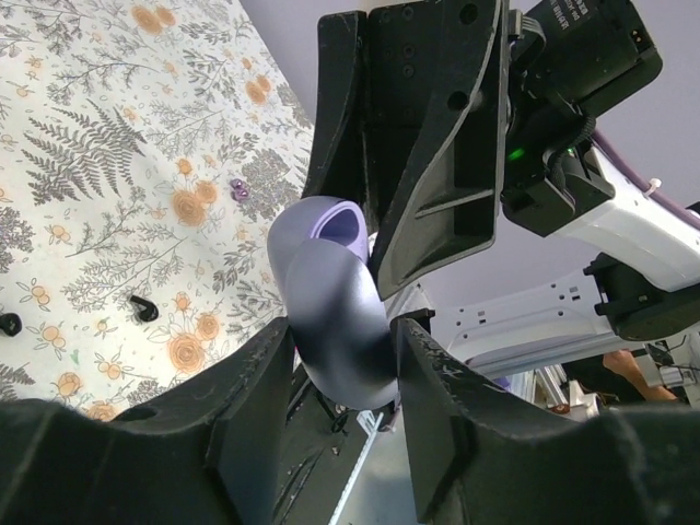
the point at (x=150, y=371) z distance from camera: 43.8 cm.
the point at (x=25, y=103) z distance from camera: 43.5 cm.
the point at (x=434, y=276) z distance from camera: 93.7 cm.
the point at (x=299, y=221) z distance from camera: 14.1 cm.
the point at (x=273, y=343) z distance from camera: 11.5 cm.
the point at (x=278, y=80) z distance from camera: 80.8 cm.
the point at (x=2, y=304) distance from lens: 36.2 cm.
